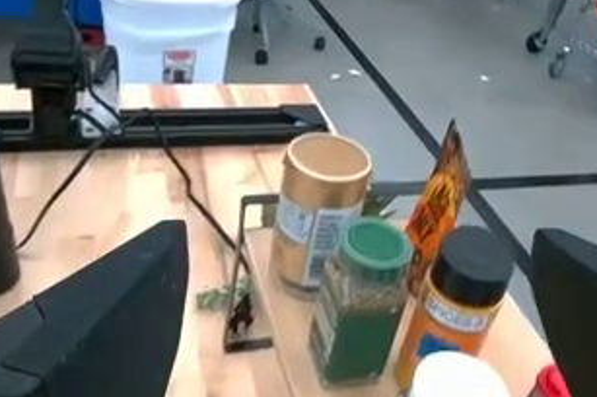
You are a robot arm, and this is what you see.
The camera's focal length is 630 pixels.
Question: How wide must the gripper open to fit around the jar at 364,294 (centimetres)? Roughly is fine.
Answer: 5 centimetres

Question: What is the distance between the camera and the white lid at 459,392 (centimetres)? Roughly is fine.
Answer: 28 centimetres

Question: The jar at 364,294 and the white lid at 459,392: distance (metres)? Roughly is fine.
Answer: 0.09 metres

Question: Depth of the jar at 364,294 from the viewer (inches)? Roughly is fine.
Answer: 14 inches

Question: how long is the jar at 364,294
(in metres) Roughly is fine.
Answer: 0.11 metres

